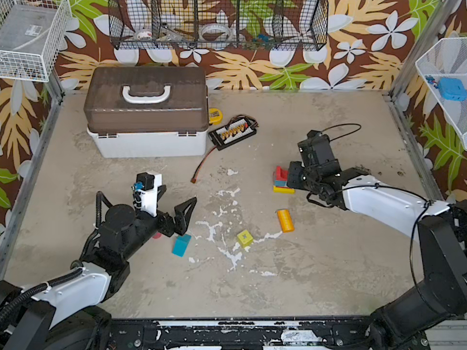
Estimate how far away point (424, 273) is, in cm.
49.8
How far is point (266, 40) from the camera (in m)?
0.985
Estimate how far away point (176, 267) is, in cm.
86.4
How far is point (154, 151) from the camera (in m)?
1.028
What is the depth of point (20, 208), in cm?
100.5
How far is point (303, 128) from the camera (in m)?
1.125
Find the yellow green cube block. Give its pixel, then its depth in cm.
(244, 237), 87.6 cm
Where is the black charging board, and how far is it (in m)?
(240, 127), 1.110 m
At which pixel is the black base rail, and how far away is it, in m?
(301, 339), 0.764 m
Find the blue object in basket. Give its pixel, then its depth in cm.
(452, 88), 87.6 cm
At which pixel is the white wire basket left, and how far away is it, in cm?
(18, 31), 87.3 cm
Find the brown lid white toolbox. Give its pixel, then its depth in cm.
(150, 113), 89.1 cm
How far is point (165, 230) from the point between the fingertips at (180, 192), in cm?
10.7
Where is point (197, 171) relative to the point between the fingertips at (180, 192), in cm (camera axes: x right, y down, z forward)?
3.4, -2.8, 18.5
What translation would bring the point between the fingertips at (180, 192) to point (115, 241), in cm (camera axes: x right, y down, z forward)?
-10.2, 5.3, -20.0
